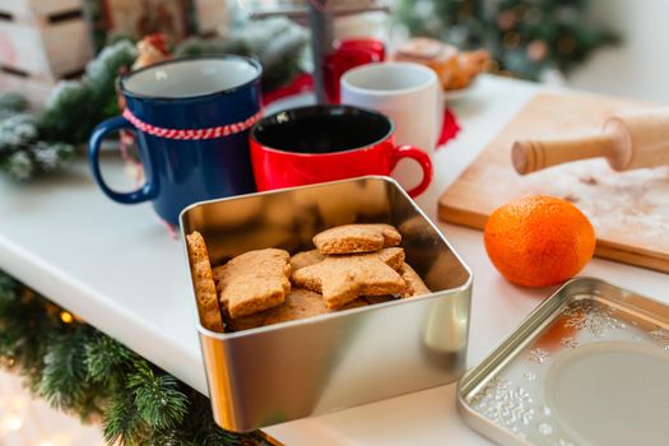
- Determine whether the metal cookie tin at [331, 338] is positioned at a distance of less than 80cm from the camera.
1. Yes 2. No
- 1
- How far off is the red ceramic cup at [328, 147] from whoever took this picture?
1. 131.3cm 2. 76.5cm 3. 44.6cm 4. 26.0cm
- 2
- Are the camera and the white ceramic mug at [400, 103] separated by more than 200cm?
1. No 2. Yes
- 1
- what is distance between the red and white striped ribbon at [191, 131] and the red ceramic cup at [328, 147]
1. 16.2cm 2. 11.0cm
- 2
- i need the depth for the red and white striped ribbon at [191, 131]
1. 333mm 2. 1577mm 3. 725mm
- 3
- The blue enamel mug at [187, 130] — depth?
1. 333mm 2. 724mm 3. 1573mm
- 2
